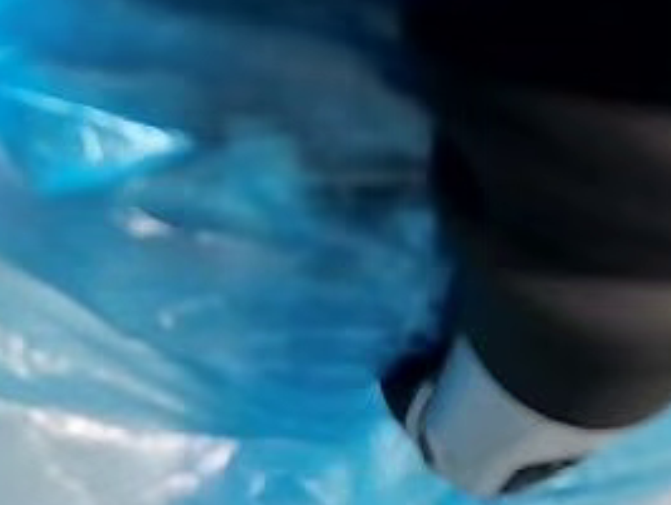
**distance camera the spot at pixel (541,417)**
Looks like 0.087 meters.

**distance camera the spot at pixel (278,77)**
Looks like 0.102 meters.

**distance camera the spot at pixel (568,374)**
Looks like 0.076 meters.

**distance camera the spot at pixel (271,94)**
Looks like 0.104 meters.

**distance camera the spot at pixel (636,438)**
Looks like 0.119 meters.

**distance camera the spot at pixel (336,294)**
Looks like 0.116 meters.

